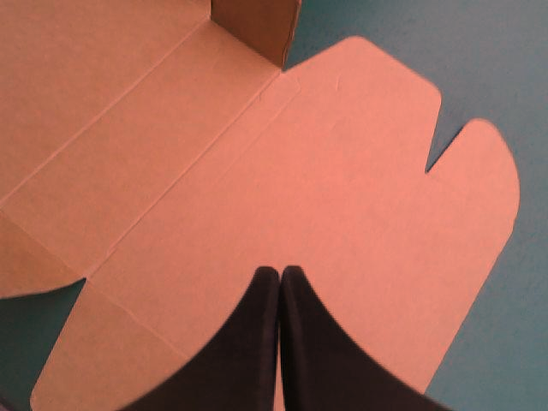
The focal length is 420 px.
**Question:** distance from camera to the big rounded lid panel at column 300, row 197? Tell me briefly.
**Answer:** Roughly 40.7 centimetres.

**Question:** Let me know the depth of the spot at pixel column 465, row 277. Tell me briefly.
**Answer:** That's 40.1 centimetres.

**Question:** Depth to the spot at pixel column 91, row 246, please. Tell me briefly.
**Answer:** 36.7 centimetres or so.

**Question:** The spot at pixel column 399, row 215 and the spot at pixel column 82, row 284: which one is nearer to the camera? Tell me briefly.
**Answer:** The spot at pixel column 82, row 284 sits closer.

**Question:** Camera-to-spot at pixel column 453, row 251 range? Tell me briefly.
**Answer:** It's 40.8 centimetres away.

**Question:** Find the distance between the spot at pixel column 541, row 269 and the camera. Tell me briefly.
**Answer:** I'd say 41.4 centimetres.

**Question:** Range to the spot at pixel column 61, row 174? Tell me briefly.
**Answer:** I'd say 38.5 centimetres.

